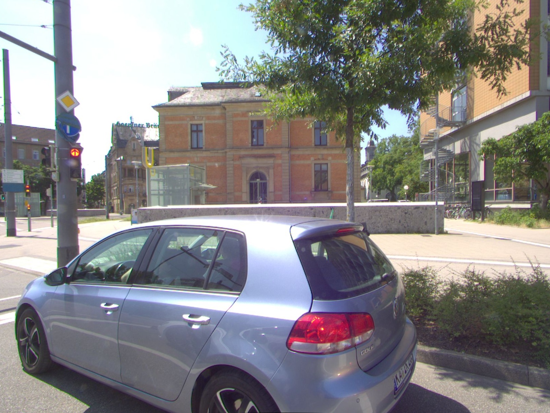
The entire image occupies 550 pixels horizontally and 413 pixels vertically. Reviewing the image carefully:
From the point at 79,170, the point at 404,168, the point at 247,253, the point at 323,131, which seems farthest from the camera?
the point at 404,168

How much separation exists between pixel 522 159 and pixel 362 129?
61.6 feet

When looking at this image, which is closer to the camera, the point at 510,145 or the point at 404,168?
the point at 510,145

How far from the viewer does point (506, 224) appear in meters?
18.7

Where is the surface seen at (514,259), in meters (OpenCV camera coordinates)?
(5.81, 1.24, 8.10)

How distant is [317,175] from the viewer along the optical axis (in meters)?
38.3

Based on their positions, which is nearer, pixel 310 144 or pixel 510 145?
pixel 510 145

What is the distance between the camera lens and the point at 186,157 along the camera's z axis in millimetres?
33955

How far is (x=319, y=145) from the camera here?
33.3 m

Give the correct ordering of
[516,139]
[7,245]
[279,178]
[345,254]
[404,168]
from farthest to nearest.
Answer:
[404,168]
[279,178]
[516,139]
[7,245]
[345,254]

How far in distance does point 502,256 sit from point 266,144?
26.0 m

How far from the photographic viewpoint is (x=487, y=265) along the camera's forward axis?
745 cm

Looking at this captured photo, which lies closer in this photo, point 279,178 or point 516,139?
point 516,139

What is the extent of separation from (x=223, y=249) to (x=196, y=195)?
75.9 feet

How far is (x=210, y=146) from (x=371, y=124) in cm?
3047

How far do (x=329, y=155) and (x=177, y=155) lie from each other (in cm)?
1516

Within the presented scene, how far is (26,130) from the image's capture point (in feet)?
259

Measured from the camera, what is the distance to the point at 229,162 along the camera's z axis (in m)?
32.9

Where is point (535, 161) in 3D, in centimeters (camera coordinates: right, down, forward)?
(1489, -248, 1912)

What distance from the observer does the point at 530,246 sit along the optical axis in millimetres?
10490

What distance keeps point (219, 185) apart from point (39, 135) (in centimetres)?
6885

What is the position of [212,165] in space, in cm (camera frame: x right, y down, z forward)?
(-625, -391, 3383)

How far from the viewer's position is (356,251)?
2772mm
